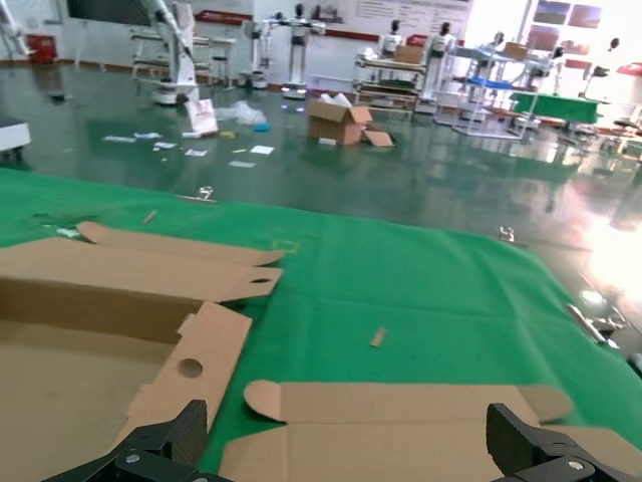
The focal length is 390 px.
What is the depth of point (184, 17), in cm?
444.7
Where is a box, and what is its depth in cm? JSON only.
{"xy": [337, 123], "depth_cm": 401.5}
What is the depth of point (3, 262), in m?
0.42
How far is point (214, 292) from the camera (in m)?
0.41
